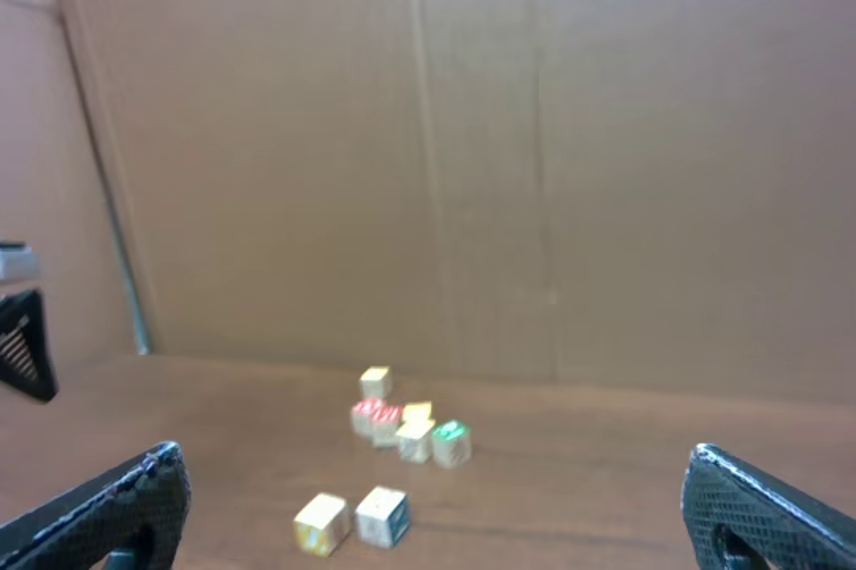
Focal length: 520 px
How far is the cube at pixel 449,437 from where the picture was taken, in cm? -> 50.4 cm.
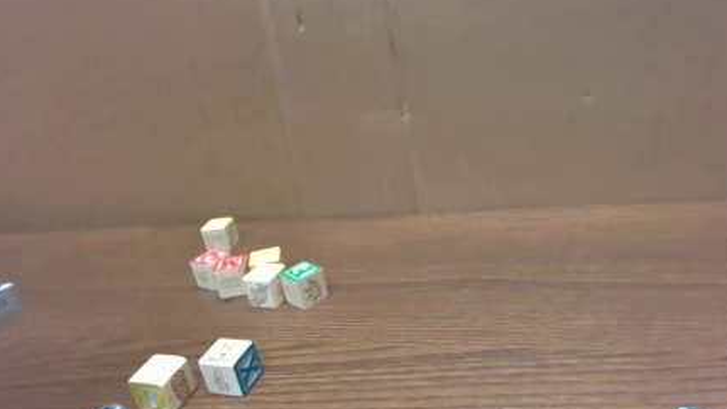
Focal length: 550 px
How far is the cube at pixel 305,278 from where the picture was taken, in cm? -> 49.0 cm.
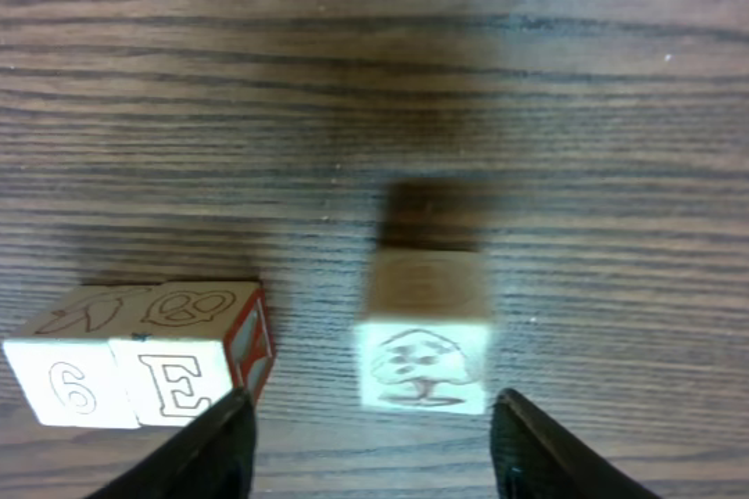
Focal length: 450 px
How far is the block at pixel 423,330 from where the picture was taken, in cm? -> 10.0 cm.
